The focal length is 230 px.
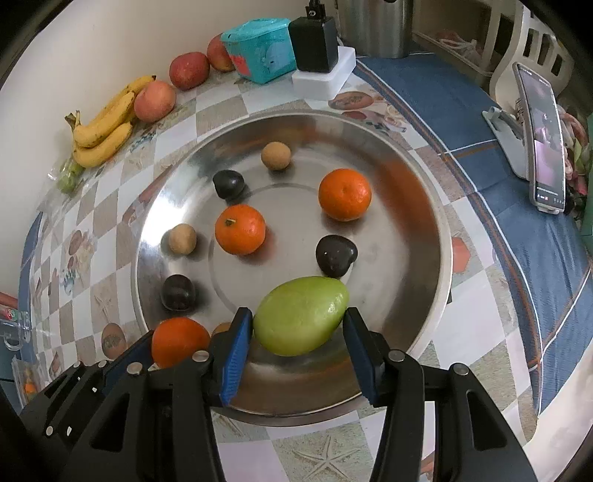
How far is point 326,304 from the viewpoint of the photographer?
4.27 inches

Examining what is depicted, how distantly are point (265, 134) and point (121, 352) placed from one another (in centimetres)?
26.1

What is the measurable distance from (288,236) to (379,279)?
7.4 cm

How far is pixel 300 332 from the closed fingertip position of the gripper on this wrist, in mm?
25

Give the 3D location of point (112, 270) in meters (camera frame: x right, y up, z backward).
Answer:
(-0.212, -0.018, -0.200)

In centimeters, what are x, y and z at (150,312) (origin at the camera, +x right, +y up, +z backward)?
(-11.2, -4.4, -14.6)

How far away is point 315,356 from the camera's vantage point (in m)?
0.142

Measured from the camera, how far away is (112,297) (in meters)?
0.190

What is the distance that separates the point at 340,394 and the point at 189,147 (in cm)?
27.9

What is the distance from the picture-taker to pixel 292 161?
0.190 metres

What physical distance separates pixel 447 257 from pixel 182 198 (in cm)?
21.4

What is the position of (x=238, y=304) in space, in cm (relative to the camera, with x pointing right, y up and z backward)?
(-4.2, -3.7, -16.3)

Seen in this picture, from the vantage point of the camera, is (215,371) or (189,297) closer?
(215,371)

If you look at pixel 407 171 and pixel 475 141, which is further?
pixel 475 141

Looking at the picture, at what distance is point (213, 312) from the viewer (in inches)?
6.47

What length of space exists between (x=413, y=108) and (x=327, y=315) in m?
0.243

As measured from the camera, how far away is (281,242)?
17.2 centimetres

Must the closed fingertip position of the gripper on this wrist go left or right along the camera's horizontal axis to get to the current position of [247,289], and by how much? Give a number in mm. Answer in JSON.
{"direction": "left", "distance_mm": 37}

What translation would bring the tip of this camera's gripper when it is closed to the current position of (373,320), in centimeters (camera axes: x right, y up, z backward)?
(5.1, -0.7, -1.2)

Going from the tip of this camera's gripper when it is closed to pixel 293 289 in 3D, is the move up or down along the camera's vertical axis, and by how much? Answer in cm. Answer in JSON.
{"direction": "up", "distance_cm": 1.9}

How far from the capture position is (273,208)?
7.16 inches

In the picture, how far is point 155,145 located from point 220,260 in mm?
216

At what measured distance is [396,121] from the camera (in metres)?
0.189

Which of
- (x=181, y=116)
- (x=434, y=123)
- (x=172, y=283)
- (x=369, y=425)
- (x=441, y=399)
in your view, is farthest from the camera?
(x=181, y=116)

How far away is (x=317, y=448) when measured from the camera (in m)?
0.120

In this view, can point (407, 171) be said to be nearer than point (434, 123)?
Yes

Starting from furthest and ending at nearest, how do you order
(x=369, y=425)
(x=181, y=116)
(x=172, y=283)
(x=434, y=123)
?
(x=181, y=116)
(x=434, y=123)
(x=172, y=283)
(x=369, y=425)
